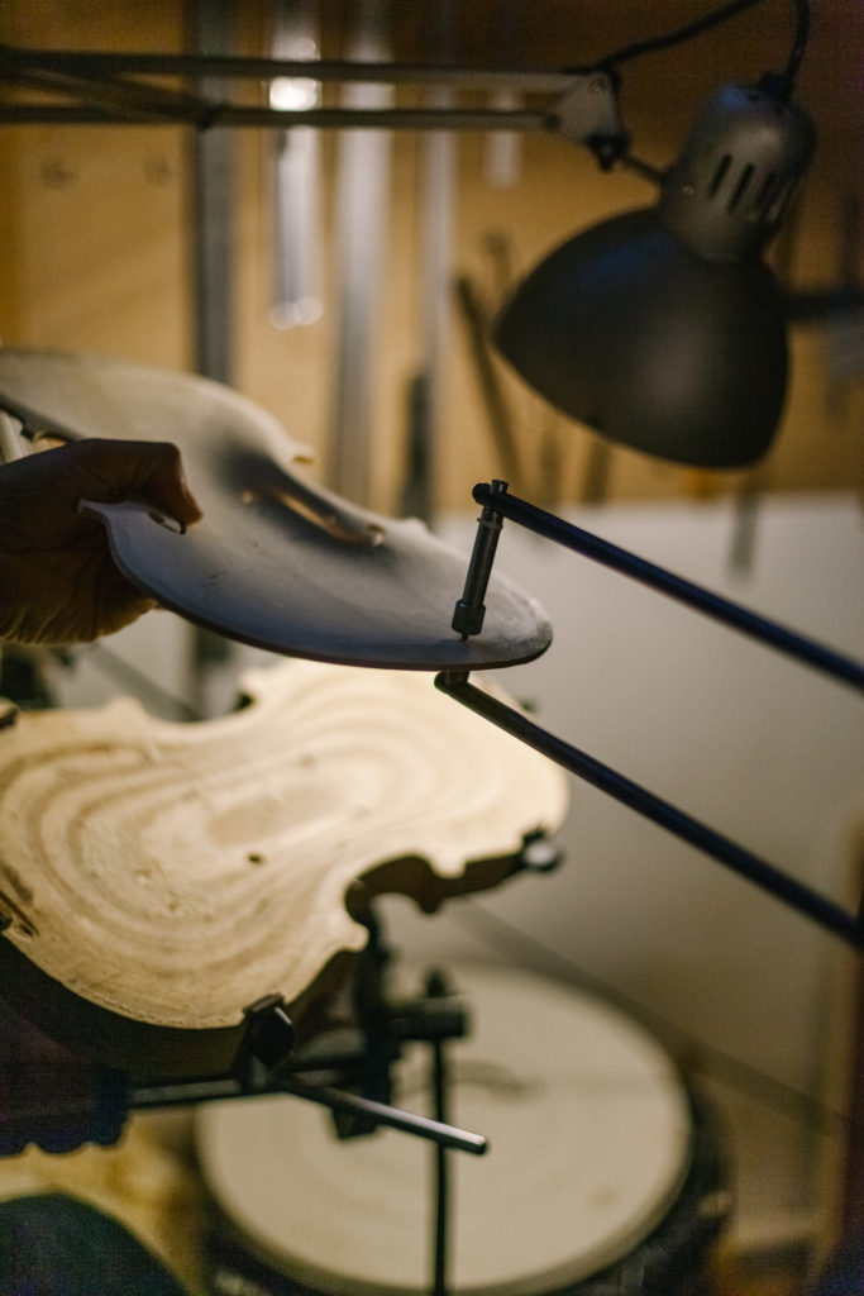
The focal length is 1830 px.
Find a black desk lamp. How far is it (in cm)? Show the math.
Position in the image: (678, 295)
Opposite edges: (607, 436), (783, 77)
Size in pixels = √((783 - 607)² + (436 - 77)²) = 400 px
True size ≈ 20.7 cm
Depth = focal length · true size / size in pixels = 1830 · 20.7 / 400 = 94.7 cm
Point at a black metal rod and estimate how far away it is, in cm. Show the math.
Position in the image: (388, 1116)
Opposite edges: (282, 1082), (485, 1147)
Size in pixels = √((485 - 282)² + (1147 - 1082)²) = 213 px
True size ≈ 10.3 cm
Depth = focal length · true size / size in pixels = 1830 · 10.3 / 213 = 88.5 cm
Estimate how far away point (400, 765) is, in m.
1.046
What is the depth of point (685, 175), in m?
0.932
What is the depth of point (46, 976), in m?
0.842
